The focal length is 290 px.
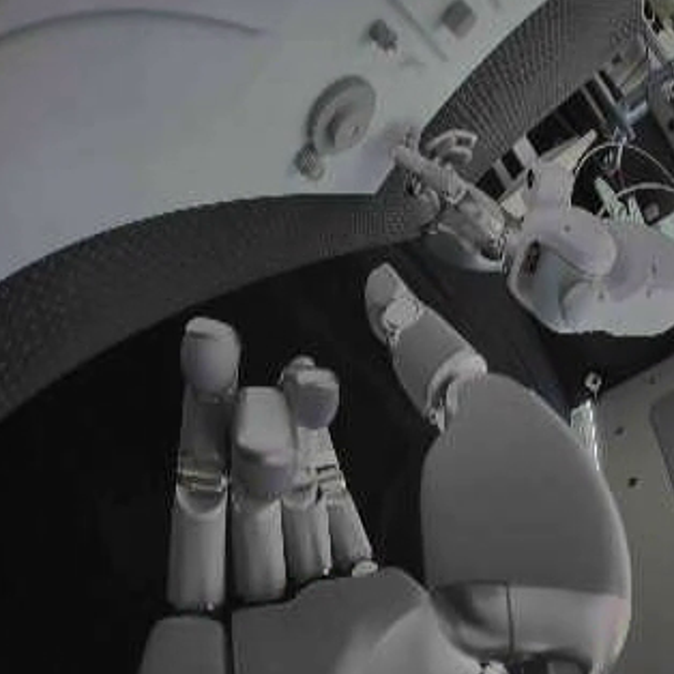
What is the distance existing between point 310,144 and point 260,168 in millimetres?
45

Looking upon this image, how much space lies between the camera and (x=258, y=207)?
10.34 inches

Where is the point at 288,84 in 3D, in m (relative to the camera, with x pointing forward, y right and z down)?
(0.169, -0.035, -0.133)

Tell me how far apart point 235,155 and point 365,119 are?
0.346ft

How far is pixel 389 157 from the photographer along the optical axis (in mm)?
331

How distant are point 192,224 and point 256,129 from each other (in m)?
0.079

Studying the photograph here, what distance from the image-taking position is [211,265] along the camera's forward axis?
273mm

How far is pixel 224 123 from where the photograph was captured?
163 millimetres

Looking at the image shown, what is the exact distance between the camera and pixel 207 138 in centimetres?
16.3

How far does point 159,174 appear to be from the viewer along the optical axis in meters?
0.157

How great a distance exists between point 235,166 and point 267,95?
48 millimetres

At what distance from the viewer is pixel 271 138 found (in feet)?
0.654

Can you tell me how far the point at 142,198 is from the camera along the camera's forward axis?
0.160 meters

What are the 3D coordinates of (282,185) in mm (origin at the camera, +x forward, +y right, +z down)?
(253, -50, -110)

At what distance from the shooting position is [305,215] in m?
0.331

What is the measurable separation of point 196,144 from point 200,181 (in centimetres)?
2.8

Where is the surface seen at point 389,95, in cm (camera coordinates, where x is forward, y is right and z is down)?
(23.5, 4.1, -17.9)
